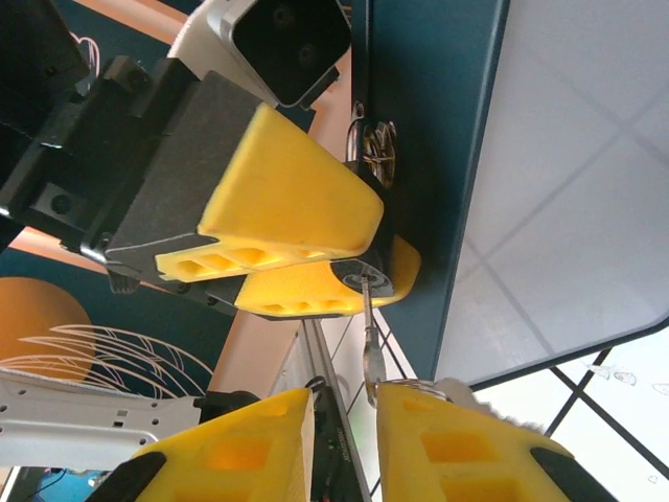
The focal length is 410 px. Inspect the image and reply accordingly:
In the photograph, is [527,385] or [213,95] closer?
[213,95]

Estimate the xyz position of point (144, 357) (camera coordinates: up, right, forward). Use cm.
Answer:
(-17.2, -32.1, 69.5)

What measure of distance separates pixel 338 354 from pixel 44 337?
1.589ft

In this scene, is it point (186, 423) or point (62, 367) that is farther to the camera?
point (62, 367)

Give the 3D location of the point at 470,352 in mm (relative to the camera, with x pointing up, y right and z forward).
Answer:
(-33, 47, 141)

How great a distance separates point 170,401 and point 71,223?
31.1cm

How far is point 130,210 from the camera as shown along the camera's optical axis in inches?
4.34

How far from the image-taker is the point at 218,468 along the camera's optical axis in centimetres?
6.4

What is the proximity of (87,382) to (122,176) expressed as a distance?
707mm

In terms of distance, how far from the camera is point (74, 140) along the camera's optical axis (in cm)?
11.5

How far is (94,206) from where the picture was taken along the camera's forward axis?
0.125 meters

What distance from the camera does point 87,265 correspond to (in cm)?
61.6

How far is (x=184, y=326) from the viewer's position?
0.691m

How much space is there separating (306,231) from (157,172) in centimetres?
4.7

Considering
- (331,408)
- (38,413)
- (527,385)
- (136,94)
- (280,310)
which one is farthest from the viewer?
(331,408)

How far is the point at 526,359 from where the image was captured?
0.155 metres

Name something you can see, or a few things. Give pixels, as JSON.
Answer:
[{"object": "key", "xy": [367, 325]}]

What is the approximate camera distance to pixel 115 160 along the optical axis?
125 mm
